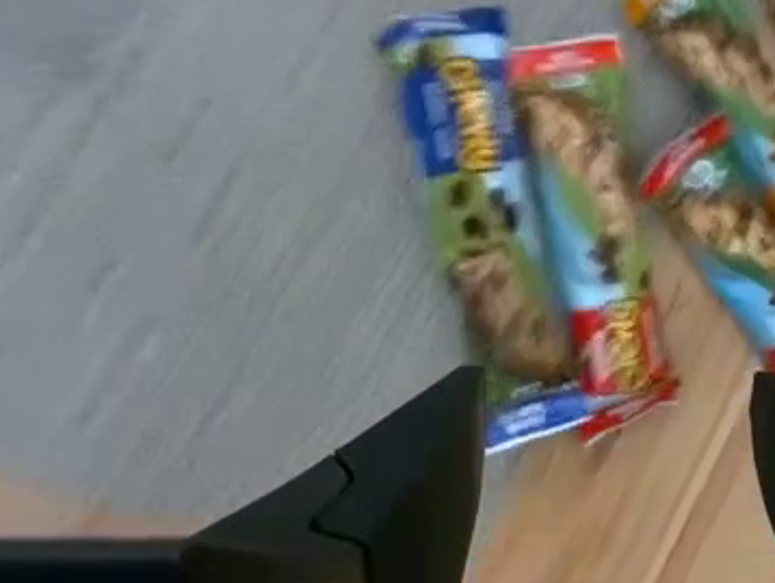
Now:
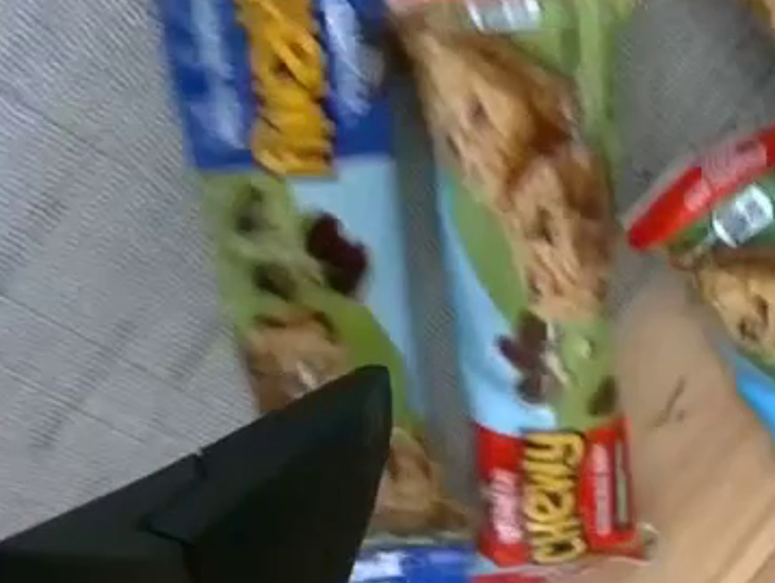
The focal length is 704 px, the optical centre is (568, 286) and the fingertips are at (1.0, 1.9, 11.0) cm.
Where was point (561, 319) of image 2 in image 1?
[620, 234]
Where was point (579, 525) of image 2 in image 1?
[644, 361]
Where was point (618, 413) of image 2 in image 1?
[652, 293]
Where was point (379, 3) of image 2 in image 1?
[511, 80]
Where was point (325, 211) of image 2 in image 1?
[498, 187]
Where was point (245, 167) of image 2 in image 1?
[455, 171]
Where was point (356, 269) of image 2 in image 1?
[515, 217]
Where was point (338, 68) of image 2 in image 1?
[496, 116]
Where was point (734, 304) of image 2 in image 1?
[702, 223]
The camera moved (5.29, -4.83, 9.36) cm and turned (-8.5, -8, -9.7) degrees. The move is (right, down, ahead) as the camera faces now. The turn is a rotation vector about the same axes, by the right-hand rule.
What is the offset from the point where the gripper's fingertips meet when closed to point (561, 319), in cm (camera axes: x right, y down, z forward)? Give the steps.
Same point in image 1: (620, 234)
Lens distortion: small
With the camera's turn undone = (620, 234) rotated by (8.5, 8, 9.7) degrees = (740, 144)
Disparity in x = 740 - 561 = 179 px
Pixels from centre = 740 - 568 = 172 px
Depth = (focal length * move right - pixels from centre * move ahead) / disparity = (704 * 5.29 - 172 * 9.36) / 179 = (3724.16 - 1609.92) / 179 = 2114.24 / 179 = 11.8 cm
Right of the camera = (x - centre x) * depth / focal length = (561 - 568) * 11.8 / 704 = -0.1 cm
Down from the camera = (y - centre y) * depth / focal length = (319 - 286) * 11.8 / 704 = 0.6 cm
From the fingertips = (right, down, depth) - fingertips = (-0.1, 0.6, 11.8) - (1.0, 1.9, 11.0) = (-1.1, -1.3, 0.8) cm
Between the fingers? maybe
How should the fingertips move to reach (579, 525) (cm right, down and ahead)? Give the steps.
Same point in image 1: (644, 361)
Lens distortion: small
With the camera's turn undone = (644, 361) rotated by (8.5, 8, 9.7) degrees = (739, 278)
Disparity in y = 278 - 525 = -247 px
Pixels from centre = 278 - 286 = -8 px
Depth = (focal length * move down - pixels from centre * move ahead) / disparity = (704 * (-4.83) - (-8) * 9.36) / (-247) = (-3400.32 - (-74.88)) / (-247) = -3325.44 / (-247) = 13.5 cm
Right of the camera = (x - centre x) * depth / focal length = (579 - 568) * 13.5 / 704 = 0.2 cm
Down from the camera = (y - centre y) * depth / focal length = (525 - 286) * 13.5 / 704 = 4.6 cm
From the fingertips = (right, down, depth) - fingertips = (0.2, 4.6, 13.5) - (1.0, 1.9, 11.0) = (-0.8, 2.7, 2.5) cm
Between the fingers? no
